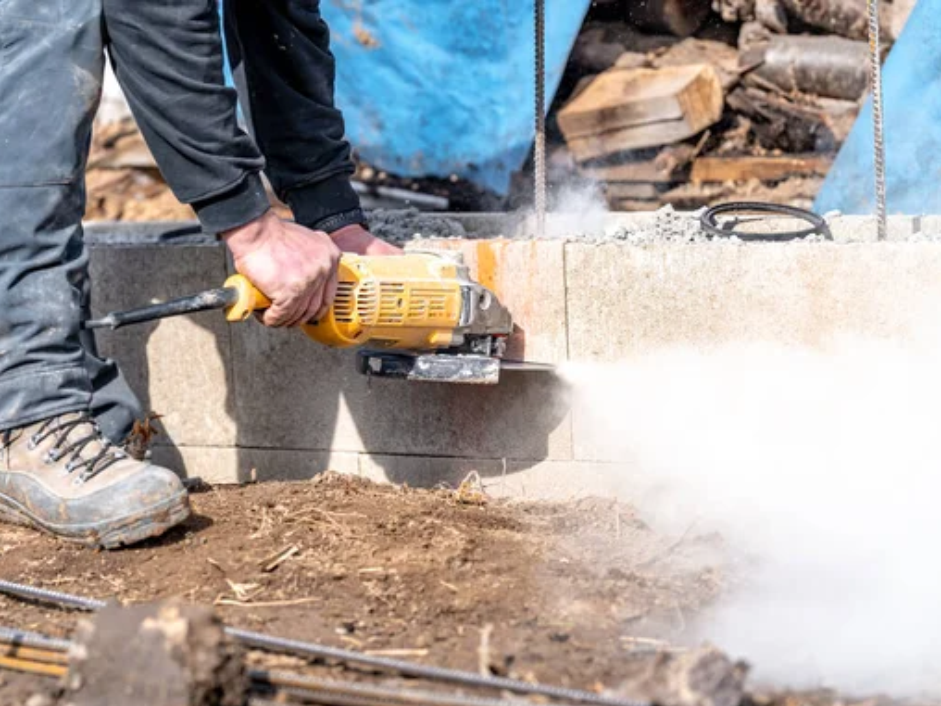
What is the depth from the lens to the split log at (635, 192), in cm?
673.8
